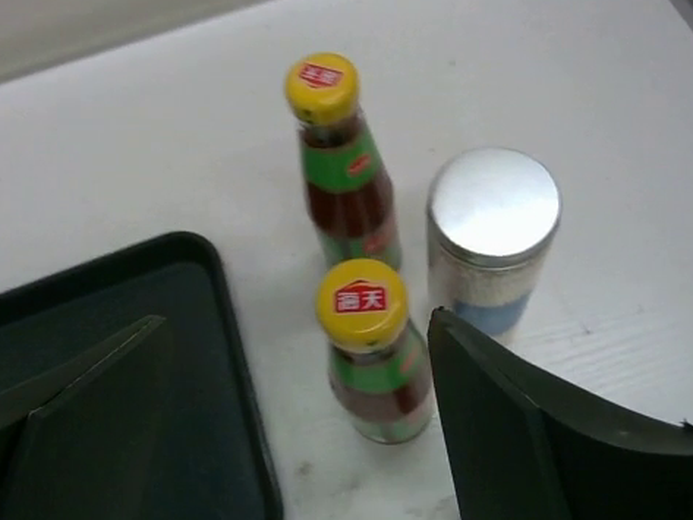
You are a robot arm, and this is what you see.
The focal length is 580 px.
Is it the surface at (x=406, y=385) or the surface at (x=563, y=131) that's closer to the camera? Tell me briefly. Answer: Closer: the surface at (x=406, y=385)
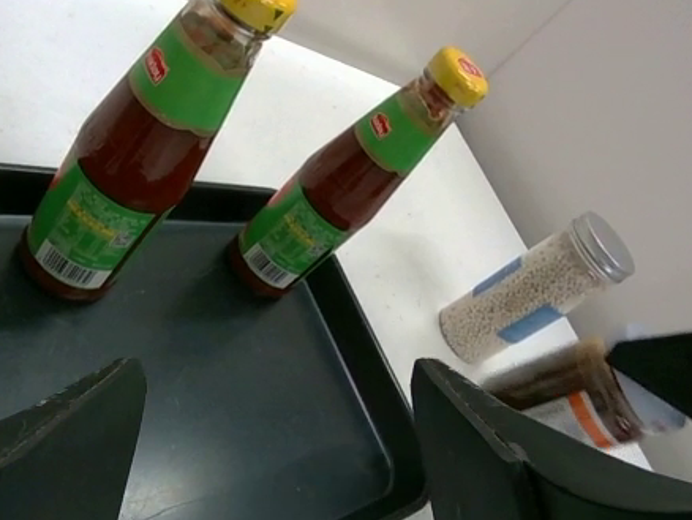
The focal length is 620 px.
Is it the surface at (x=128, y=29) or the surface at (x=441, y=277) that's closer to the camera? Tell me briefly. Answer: Closer: the surface at (x=128, y=29)
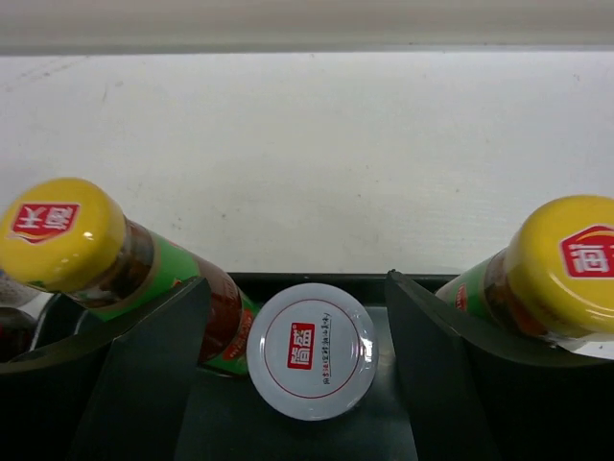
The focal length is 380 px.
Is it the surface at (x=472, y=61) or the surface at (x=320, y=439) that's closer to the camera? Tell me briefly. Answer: Closer: the surface at (x=320, y=439)
